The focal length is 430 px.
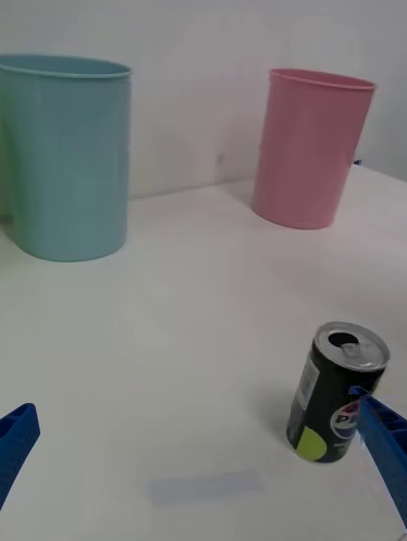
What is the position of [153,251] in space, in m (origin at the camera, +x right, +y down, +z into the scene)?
(-0.070, -0.026, 0.606)

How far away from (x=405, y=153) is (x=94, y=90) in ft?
3.525

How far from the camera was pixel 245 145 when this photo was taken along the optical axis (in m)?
0.863

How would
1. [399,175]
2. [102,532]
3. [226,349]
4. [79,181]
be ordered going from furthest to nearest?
[399,175] → [79,181] → [226,349] → [102,532]

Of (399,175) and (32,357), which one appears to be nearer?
(32,357)

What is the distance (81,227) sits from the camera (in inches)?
21.04

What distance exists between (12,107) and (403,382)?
49.2cm

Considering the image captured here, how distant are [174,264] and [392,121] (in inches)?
33.97

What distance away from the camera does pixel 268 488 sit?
0.304 metres

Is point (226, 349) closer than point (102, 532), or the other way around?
point (102, 532)

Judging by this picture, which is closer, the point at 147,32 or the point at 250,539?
the point at 250,539

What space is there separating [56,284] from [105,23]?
369mm

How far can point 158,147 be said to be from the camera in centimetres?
74.5

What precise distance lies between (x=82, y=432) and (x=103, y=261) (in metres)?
0.275

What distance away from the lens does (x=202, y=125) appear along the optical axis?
2.559 ft

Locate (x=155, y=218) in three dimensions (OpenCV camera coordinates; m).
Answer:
(-0.079, -0.083, 0.699)

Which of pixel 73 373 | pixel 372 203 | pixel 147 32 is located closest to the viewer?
pixel 73 373

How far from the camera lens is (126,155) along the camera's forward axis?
1.814 feet

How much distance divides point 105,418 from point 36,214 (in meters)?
0.287

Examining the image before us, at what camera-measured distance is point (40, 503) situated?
280mm

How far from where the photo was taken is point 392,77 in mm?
1053

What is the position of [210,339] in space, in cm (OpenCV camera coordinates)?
(0.7, 7.3, 44.9)

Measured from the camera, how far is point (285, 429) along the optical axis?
352mm
